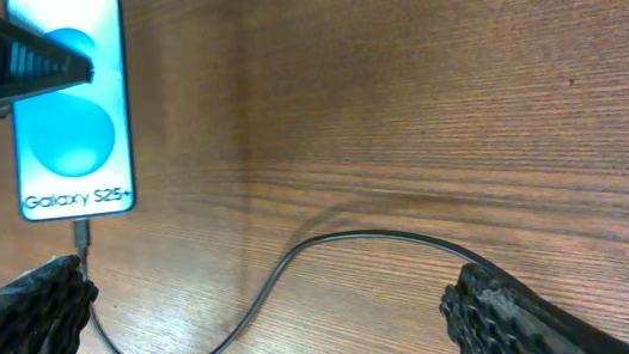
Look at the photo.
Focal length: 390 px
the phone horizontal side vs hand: Left.
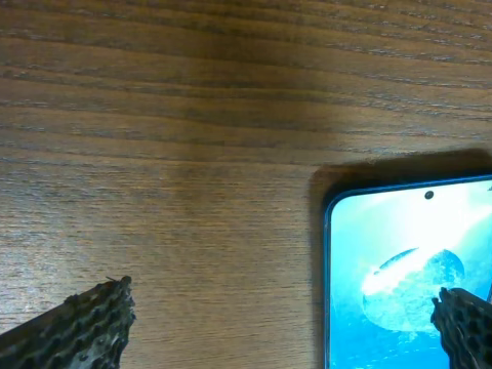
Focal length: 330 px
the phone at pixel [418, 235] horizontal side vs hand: Right.
